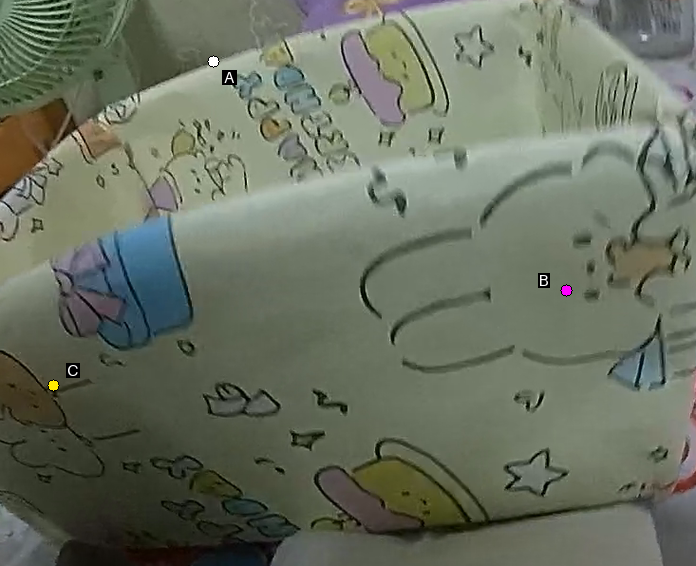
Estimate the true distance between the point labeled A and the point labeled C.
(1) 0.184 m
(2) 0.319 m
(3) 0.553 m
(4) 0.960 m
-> (3)
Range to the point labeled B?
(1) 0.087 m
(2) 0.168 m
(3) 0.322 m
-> (1)
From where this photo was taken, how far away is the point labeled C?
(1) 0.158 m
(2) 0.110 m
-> (2)
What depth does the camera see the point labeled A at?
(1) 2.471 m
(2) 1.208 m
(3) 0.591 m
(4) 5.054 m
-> (3)
